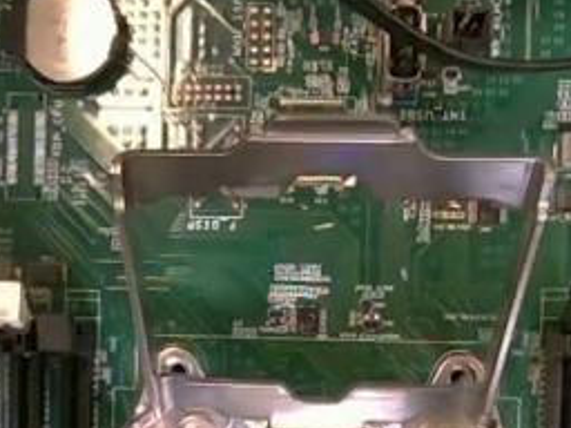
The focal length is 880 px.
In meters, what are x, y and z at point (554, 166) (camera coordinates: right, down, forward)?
(0.051, -0.009, 0.175)

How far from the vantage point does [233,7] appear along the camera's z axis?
0.180 metres

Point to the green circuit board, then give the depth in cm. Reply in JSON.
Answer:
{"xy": [277, 293], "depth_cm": 17.3}

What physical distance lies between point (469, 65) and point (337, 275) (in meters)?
0.045

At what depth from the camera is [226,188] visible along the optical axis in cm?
12.8

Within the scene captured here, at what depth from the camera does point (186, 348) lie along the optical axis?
0.564 feet

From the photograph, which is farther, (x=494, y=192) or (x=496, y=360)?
(x=496, y=360)

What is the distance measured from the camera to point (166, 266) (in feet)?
0.571

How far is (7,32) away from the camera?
6.92 inches

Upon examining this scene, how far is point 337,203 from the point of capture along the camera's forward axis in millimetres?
175

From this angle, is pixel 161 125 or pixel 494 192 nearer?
pixel 494 192

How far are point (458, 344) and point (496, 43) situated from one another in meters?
0.058

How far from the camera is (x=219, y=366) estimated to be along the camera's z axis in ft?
0.563

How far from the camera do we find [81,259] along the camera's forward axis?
17.4 centimetres

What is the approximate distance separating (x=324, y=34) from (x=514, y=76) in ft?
0.123

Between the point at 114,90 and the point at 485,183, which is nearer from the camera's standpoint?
the point at 485,183

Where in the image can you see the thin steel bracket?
(331,170)

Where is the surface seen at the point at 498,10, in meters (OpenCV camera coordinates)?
(0.041, -0.039, 0.179)

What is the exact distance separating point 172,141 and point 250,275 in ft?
0.101
